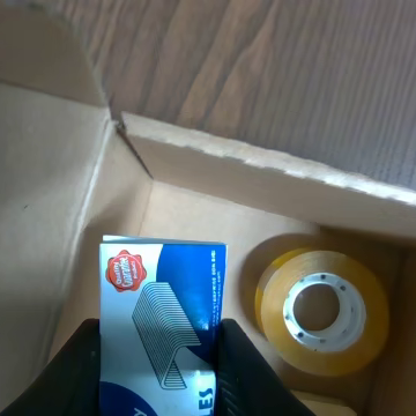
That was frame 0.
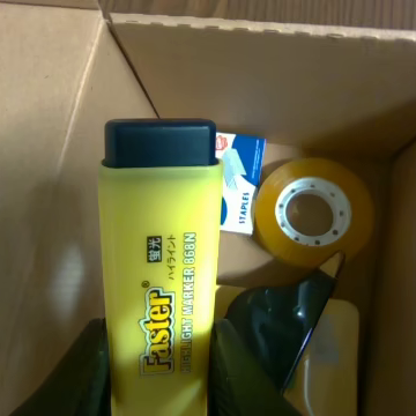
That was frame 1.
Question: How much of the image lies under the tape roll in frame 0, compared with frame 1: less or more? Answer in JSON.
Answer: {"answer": "less"}

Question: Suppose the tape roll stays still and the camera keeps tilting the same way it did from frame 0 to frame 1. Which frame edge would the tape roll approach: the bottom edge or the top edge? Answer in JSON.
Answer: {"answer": "the top edge"}

